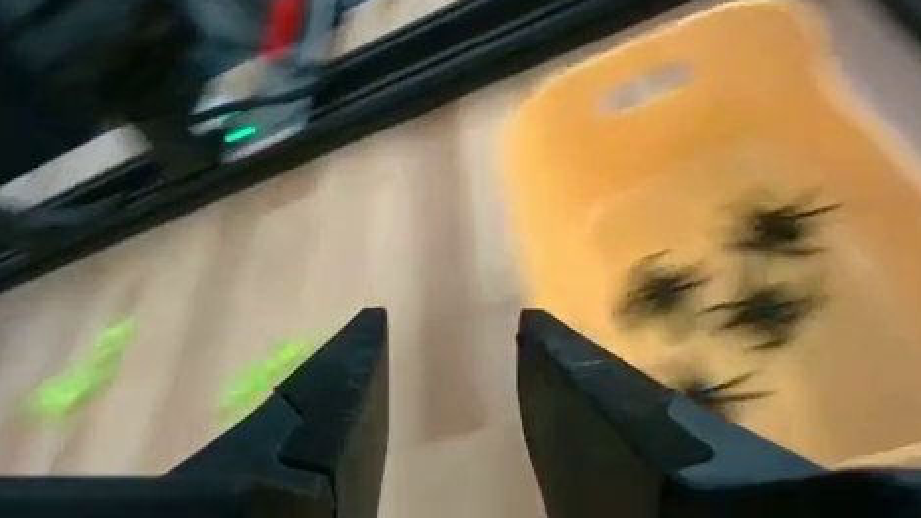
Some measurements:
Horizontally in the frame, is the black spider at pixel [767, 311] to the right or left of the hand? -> right
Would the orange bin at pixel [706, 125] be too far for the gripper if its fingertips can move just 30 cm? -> no
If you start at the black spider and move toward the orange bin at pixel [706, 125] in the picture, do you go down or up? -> up
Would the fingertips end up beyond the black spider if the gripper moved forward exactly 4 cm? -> no
